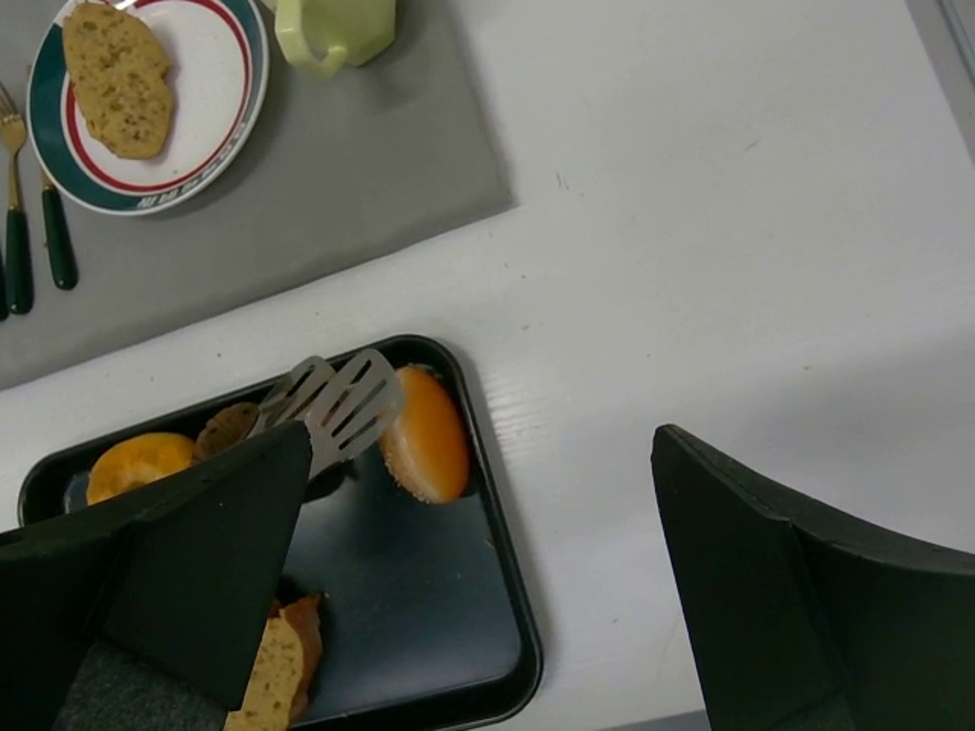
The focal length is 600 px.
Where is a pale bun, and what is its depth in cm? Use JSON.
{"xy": [424, 445], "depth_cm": 34.5}
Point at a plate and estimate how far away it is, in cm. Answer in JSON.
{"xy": [215, 38], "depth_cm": 43.8}
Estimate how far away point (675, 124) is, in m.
0.384
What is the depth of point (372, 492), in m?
0.398
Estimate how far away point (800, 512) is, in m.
0.088
